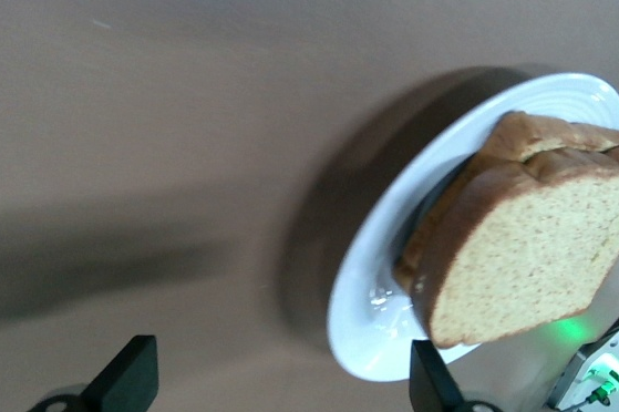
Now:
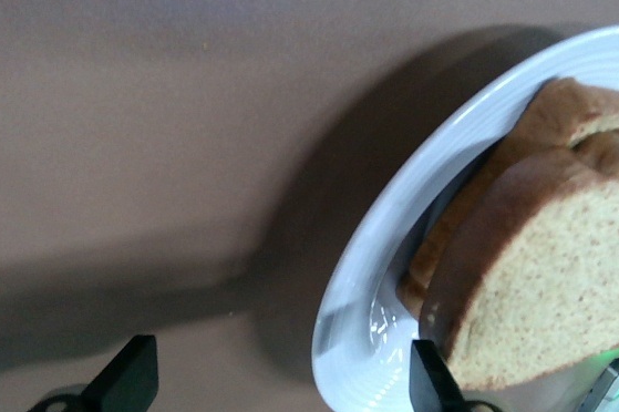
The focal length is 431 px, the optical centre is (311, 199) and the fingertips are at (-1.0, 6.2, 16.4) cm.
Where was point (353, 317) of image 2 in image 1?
[359, 291]
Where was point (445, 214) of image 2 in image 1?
[431, 210]
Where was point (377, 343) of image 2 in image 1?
[376, 313]
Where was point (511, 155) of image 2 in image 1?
[479, 166]
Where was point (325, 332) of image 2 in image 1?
[337, 301]
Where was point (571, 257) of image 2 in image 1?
[521, 242]
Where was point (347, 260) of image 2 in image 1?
[355, 245]
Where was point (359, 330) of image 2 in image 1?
[363, 301]
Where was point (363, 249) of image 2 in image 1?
[369, 236]
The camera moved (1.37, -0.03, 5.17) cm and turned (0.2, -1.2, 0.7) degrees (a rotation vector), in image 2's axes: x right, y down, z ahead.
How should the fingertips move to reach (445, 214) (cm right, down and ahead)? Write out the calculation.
Same point in image 1: (431, 210)
Lens distortion: small
Without the rotation = (431, 210) rotated by (-0.2, 1.2, -0.7) degrees = (441, 210)
Shift in x = 441 - 445 = -4 px, too small to triangulate
Depth by eye ~ 18.4 cm
Right of the camera = (x - centre x) * depth / focal length = (445 - 311) * 18.4 / 431 = 5.7 cm
Down from the camera = (y - centre y) * depth / focal length = (214 - 199) * 18.4 / 431 = 0.6 cm
Offset = (right, down, depth) - fingertips = (5.7, 0.6, 18.4) - (-1.0, 6.2, 16.4) = (6.7, -5.6, 2.0) cm
Between the fingers? no
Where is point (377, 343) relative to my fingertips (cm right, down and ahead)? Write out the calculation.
Same point in image 1: (376, 313)
Lens distortion: small
Without the rotation = (376, 313) rotated by (-0.2, 1.2, -0.7) degrees = (387, 314)
Shift in y = 314 - 343 = -29 px
Pixels from centre = 314 - 199 = 115 px
Depth = (focal length * move down - pixels from centre * move ahead) / shift = (431 * (-0.03) - 115 * 5.17) / (-29) = (-12.93 - 594.55) / (-29) = -607.48 / (-29) = 20.9 cm
Right of the camera = (x - centre x) * depth / focal length = (377 - 311) * 20.9 / 431 = 3.2 cm
Down from the camera = (y - centre y) * depth / focal length = (343 - 199) * 20.9 / 431 = 7.0 cm
Offset = (right, down, depth) - fingertips = (3.2, 7.0, 20.9) - (-1.0, 6.2, 16.4) = (4.2, 0.8, 4.5) cm
Between the fingers? no
